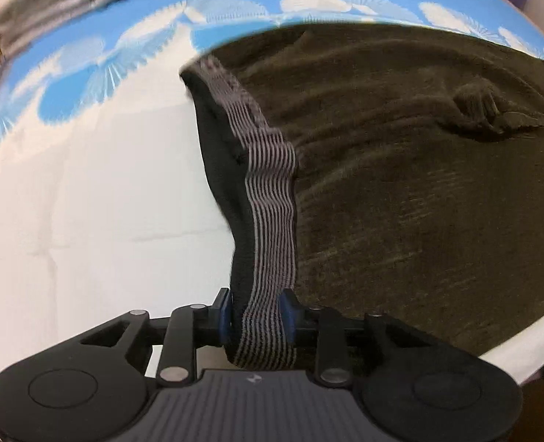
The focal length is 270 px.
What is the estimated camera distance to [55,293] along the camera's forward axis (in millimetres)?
198

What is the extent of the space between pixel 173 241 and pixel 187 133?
11.3 centimetres

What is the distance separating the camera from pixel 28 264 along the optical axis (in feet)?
0.687

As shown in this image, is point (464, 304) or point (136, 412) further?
point (464, 304)

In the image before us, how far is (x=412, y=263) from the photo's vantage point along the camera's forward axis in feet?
0.612

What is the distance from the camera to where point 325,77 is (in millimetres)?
251

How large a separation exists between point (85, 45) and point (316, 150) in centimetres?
54.3

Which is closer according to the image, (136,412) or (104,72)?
(136,412)

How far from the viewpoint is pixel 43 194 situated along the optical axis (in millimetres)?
240

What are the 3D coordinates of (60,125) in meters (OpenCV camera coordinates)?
(-0.297, -0.140, 0.283)

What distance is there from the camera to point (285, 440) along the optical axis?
0.040 metres

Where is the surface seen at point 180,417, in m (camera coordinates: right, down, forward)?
(-0.018, 0.041, 0.043)

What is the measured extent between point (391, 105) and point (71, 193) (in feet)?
1.124

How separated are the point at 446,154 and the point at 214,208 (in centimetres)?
22.1

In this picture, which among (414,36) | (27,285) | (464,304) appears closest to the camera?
(464,304)

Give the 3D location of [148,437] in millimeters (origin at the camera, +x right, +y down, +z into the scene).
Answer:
(-23, 42, 36)

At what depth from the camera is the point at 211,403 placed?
49mm

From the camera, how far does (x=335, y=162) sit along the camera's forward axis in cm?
21.5

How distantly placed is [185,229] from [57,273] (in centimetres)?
14.8

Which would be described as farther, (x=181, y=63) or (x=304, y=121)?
(x=181, y=63)

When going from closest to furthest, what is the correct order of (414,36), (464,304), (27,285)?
1. (464,304)
2. (27,285)
3. (414,36)

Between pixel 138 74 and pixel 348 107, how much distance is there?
0.278m

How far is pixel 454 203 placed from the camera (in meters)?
0.202
